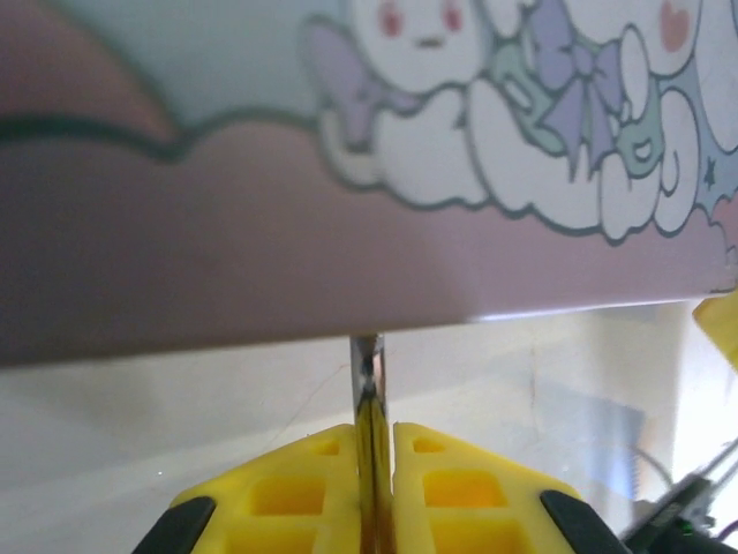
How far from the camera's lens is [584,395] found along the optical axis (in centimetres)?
22.6

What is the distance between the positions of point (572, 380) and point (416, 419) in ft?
0.347

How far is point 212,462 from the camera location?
0.106 metres

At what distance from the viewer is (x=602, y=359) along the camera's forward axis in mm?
234

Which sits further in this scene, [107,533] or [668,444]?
[668,444]

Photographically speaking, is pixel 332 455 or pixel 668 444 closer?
pixel 332 455

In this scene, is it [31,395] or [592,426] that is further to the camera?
[592,426]

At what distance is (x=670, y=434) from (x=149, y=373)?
0.360 meters

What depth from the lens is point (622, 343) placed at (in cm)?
24.7

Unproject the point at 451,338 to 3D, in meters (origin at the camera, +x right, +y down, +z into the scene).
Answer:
(0.028, 0.021, 0.155)

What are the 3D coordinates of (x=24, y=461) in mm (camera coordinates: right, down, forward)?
(-64, 34, 83)

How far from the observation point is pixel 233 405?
0.108m

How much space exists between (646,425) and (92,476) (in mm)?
311

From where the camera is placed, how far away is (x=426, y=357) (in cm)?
14.8

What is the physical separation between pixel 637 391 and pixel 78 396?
28.9 cm

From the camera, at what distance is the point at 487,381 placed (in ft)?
0.564

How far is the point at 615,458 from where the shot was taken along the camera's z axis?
26.4 centimetres
